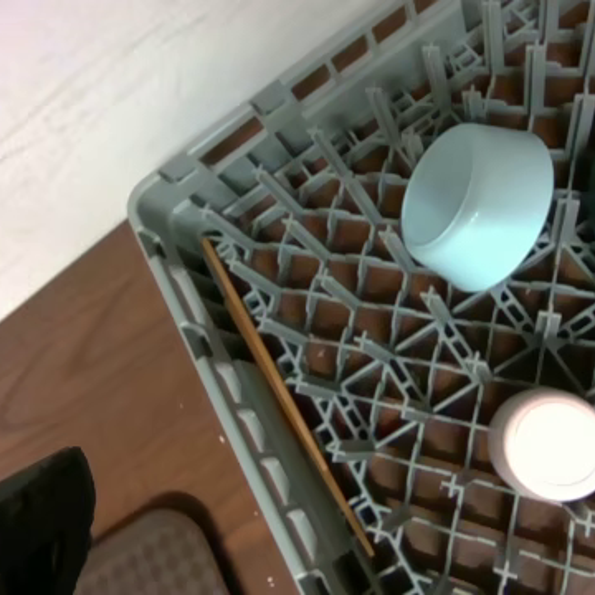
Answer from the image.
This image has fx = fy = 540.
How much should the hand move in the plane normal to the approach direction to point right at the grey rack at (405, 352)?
right: 50 mm; down: 147 mm

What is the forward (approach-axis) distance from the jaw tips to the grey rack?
296 mm

